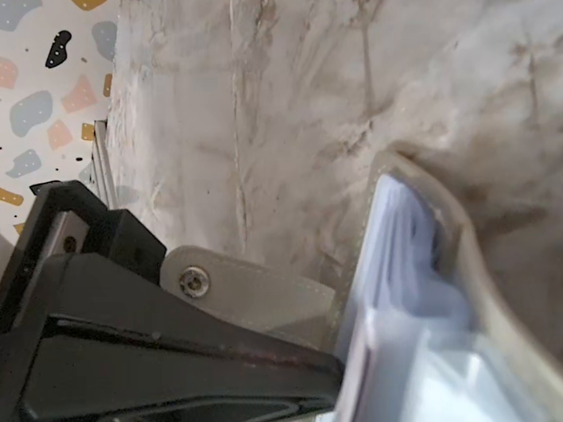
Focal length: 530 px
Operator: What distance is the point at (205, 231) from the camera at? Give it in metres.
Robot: ~0.270m
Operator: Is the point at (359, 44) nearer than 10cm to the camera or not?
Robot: no
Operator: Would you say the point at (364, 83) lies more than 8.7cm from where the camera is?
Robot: yes
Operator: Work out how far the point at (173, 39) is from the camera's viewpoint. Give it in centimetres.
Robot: ~33.9cm
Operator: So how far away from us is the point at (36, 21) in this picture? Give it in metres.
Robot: ~0.569m
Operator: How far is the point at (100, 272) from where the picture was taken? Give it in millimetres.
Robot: ~145mm
